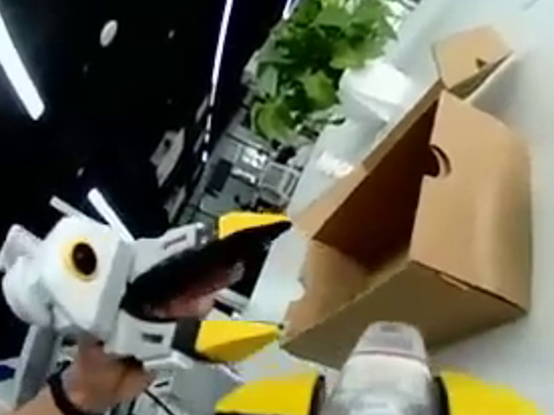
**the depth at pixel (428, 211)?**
It's 23.5 cm away.

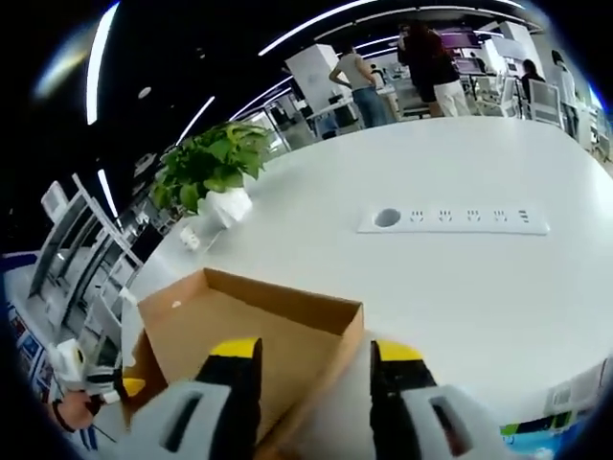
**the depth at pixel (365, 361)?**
It's 16.2 cm away.

